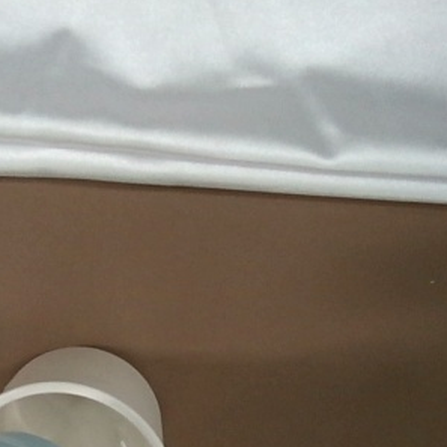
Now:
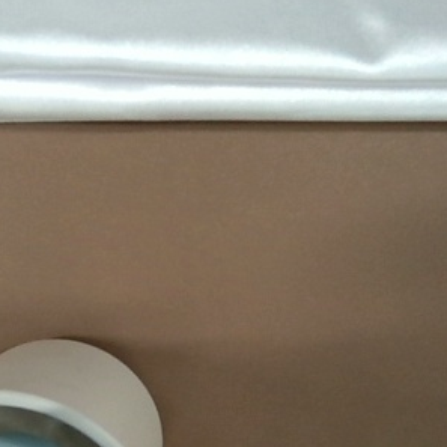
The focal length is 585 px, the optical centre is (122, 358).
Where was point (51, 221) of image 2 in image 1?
[86, 256]
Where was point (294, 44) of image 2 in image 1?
[275, 140]
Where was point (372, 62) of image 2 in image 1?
[329, 157]
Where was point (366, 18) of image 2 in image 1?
[326, 126]
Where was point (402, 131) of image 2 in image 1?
[349, 205]
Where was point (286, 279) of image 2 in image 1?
[262, 308]
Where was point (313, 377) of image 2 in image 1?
[280, 383]
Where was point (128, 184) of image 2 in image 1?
[147, 231]
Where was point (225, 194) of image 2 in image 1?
[219, 243]
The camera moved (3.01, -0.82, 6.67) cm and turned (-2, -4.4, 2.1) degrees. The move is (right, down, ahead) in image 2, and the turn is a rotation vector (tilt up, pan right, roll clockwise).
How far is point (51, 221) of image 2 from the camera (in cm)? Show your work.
Same point in image 1: (86, 256)
Lens distortion: small
Without the rotation = (86, 256) rotated by (2, 4.4, -2.1) degrees = (127, 236)
Parallax in x = 127 − 51 = 76 px
Pixels from centre = 127 − 122 = 5 px
Depth = (focal length × move right − pixels from centre × move ahead) ÷ parallax = (585 × 3.01 − 5 × 6.67) ÷ 76 = (1760.85 − 33.35) ÷ 76 = 1727.5 ÷ 76 = 22.7 cm
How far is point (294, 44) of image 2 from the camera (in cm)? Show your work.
Same point in image 1: (275, 140)
Lens distortion: small
Without the rotation = (275, 140) rotated by (2, 4.4, -2.1) degrees = (318, 104)
Parallax in y = 104 − 44 = 60 px
Pixels from centre = 104 − 358 = -254 px
Depth = (focal length × move down − pixels from centre × move ahead) ÷ parallax = (585 × (-0.82) − (-254) × 6.67) ÷ 60 = (-479.7 − (-1694.18)) ÷ 60 = 1214.48 ÷ 60 = 20.2 cm
